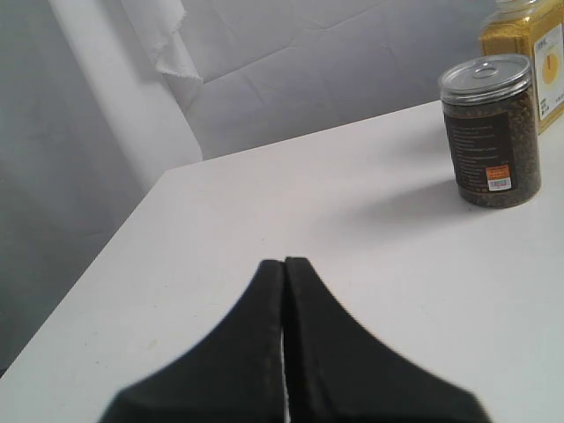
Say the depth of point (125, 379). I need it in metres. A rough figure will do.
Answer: It's 0.38 metres away.
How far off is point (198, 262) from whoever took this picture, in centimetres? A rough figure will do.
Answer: 49 centimetres.
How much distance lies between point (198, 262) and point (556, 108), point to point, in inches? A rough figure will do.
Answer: It's about 17 inches.
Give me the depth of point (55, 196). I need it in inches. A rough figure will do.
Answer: Close to 36 inches.
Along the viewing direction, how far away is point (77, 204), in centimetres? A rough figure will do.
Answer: Close to 92 centimetres.
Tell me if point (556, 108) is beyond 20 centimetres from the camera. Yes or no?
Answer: yes
